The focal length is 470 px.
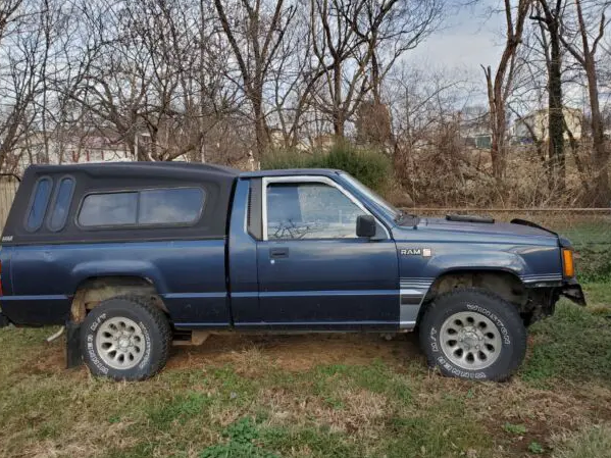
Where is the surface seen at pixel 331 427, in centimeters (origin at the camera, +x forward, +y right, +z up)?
(324, 18, -139)

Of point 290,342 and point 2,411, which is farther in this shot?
point 290,342

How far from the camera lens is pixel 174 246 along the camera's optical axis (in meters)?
4.13

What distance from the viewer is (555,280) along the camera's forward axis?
393cm

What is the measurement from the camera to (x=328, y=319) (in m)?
4.12

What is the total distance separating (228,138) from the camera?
14681 millimetres

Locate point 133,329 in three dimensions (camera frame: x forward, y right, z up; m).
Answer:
(4.28, -1.58, -0.93)

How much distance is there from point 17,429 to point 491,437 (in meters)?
3.40

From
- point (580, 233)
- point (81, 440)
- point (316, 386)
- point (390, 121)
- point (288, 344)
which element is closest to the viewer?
point (81, 440)

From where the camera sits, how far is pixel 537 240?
398 cm

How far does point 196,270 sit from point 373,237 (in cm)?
157

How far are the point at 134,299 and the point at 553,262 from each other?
369 centimetres

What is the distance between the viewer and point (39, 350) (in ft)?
16.9

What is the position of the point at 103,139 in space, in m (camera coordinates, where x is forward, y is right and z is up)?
(11.71, -5.05, 2.24)

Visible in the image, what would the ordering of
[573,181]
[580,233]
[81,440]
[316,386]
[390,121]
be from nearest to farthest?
[81,440] → [316,386] → [580,233] → [573,181] → [390,121]

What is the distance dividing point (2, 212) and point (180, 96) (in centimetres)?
524

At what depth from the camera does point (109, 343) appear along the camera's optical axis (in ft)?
14.1

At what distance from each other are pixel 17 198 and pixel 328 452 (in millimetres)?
3575

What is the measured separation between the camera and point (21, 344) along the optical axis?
17.6 ft

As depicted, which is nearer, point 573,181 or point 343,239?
point 343,239

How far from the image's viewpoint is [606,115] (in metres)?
15.0

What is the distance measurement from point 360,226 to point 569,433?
2057mm

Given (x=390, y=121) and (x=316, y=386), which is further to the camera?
(x=390, y=121)
